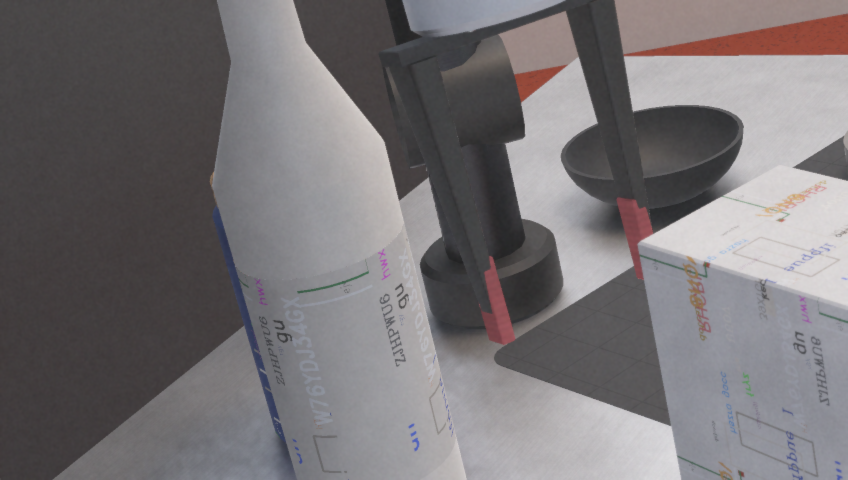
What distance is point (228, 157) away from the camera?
2.367 feet

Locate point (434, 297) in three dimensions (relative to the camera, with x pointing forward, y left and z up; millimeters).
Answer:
(985, -6, -33)

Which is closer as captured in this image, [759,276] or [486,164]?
[759,276]

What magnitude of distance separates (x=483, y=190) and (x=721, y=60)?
0.396 m

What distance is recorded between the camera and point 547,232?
3.261 ft

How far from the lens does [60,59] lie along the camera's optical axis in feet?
3.801

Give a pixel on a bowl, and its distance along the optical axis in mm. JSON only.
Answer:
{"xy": [662, 152], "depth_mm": 1129}

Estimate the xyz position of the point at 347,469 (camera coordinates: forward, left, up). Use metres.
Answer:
(0.762, 0.034, -0.101)

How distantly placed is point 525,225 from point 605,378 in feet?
0.465

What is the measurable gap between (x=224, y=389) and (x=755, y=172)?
0.363 metres

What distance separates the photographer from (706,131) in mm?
1116

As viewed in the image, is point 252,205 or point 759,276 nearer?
point 759,276

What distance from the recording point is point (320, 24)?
1386 mm

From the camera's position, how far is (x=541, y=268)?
971mm

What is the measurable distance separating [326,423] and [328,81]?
0.489ft

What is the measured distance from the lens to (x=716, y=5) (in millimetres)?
3609

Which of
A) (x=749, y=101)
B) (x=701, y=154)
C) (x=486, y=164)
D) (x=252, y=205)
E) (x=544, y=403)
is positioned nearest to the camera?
(x=252, y=205)

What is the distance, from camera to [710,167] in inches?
40.94
